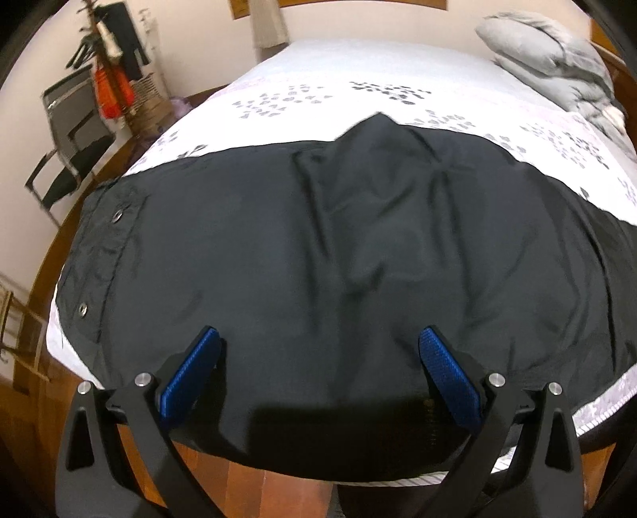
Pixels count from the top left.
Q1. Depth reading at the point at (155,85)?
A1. about 1388 mm

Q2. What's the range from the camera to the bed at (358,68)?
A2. about 547 mm

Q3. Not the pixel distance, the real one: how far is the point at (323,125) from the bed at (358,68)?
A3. about 473 mm

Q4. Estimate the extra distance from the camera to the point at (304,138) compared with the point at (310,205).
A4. about 102 mm

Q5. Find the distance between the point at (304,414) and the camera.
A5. about 95 mm

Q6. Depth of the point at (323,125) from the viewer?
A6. about 294 mm

